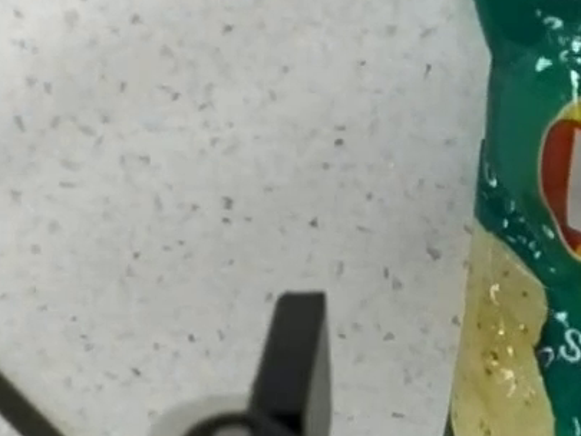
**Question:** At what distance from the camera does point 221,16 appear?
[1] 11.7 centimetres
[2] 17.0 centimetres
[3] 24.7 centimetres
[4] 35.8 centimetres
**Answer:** 3

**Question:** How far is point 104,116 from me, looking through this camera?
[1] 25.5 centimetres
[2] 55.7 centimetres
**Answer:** 1

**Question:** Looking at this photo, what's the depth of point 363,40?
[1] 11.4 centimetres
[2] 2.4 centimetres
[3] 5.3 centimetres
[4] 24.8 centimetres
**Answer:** 4

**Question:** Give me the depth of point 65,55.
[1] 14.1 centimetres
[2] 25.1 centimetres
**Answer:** 2

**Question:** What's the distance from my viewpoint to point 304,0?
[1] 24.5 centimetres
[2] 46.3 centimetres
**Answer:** 1

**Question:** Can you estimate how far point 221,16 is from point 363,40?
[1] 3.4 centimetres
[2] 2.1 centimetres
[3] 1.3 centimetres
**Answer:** 1

